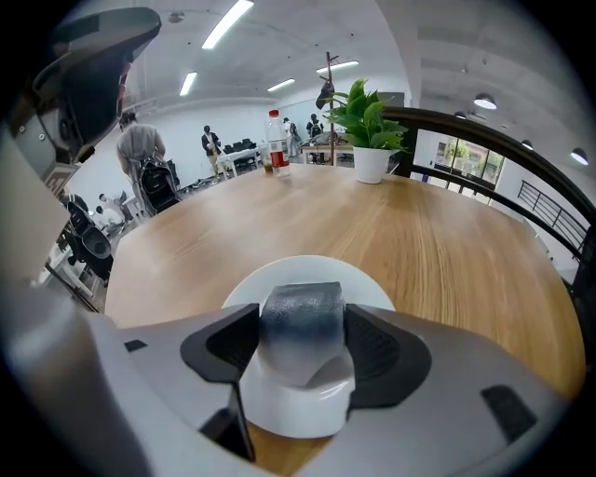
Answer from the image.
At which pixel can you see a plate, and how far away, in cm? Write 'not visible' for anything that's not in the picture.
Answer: 252,280, 13.8cm
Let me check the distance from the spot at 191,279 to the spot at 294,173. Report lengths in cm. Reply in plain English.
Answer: 49.5cm or so.
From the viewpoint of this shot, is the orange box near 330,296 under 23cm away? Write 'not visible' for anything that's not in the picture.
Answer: not visible
